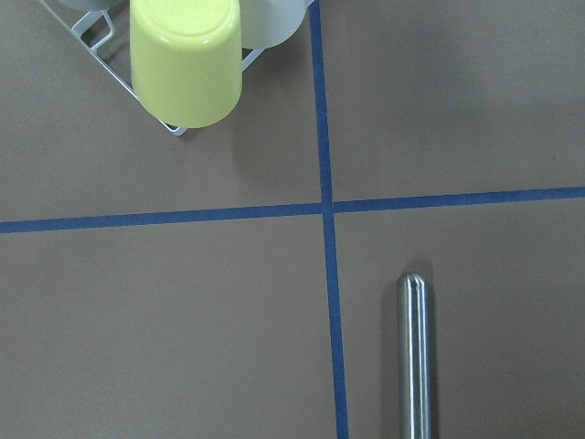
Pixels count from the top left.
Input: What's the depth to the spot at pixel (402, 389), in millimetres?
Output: Approx. 359 millimetres.
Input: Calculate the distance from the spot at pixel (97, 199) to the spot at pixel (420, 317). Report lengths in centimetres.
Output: Approx. 29.6 centimetres.
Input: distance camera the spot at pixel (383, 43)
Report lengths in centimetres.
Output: Approx. 38.2 centimetres.
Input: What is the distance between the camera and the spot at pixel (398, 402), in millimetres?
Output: Approx. 365 millimetres.
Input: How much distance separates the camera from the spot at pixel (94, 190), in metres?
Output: Approx. 0.375 metres.
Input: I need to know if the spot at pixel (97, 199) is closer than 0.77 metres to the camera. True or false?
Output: True.
